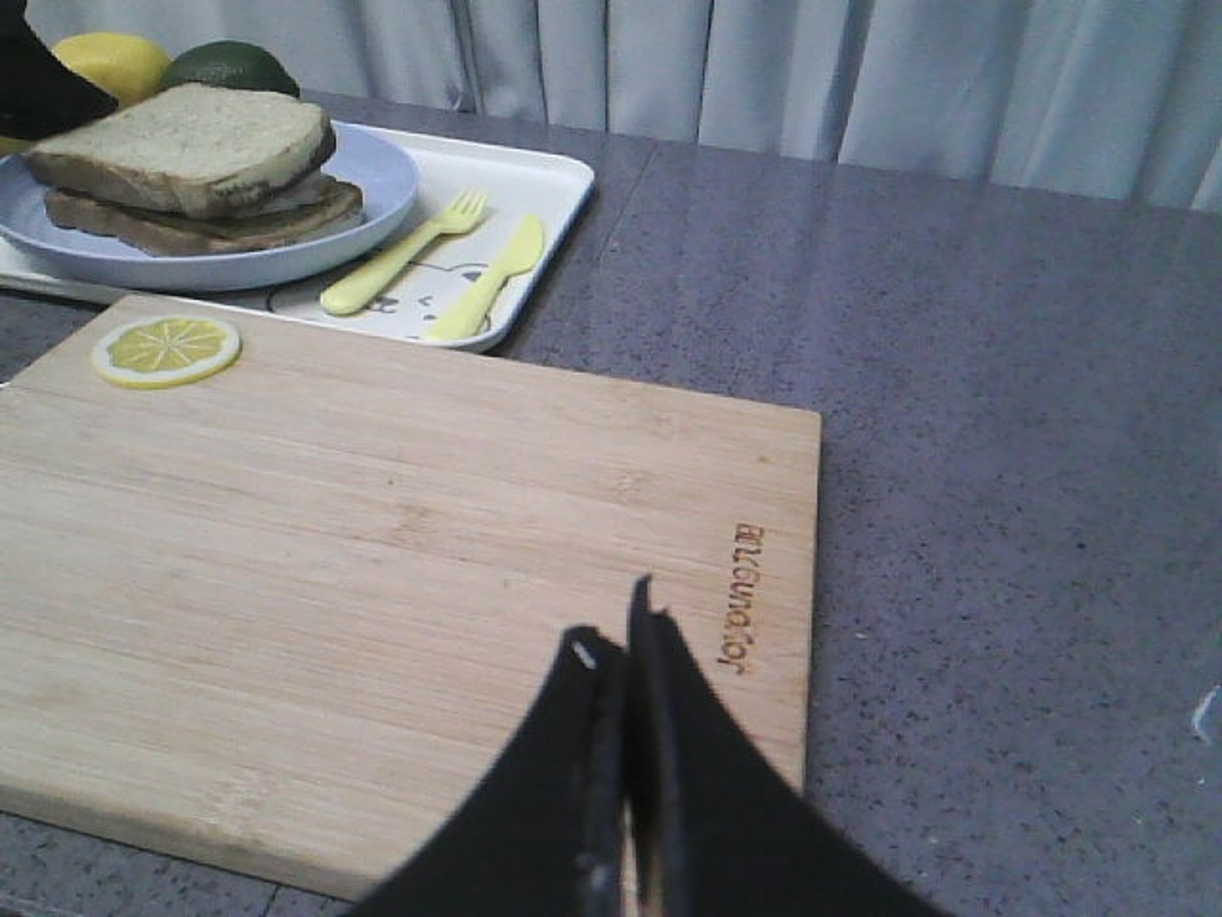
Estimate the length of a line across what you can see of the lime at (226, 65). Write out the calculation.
True span ≈ 7.2 cm
Opposite edges: (170, 63), (284, 69)
Apparent span = √((284 - 170)² + (69 - 63)²) = 114 px
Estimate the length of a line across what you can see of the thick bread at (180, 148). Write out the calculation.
True span ≈ 14.6 cm
Opposite edges: (58, 135), (320, 164)
Apparent span = √((320 - 58)² + (164 - 135)²) = 264 px
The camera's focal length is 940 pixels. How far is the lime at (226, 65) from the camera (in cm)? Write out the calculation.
Distance = focal length × true span / apparent span = 940 × 7.2 / 114 = 59.4 cm
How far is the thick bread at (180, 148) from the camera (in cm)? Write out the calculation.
Distance = focal length × true span / apparent span = 940 × 14.6 / 264 = 52.0 cm
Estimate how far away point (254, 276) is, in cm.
46.7
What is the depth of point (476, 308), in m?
0.48
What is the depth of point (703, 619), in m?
0.31
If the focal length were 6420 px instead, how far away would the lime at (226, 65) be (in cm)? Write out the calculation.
Distance = focal length × true span / apparent span = 6420 × 7.2 / 114 = 405.5 cm
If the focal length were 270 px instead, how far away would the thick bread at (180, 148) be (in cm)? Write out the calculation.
Distance = focal length × true span / apparent span = 270 × 14.6 / 264 = 14.9 cm
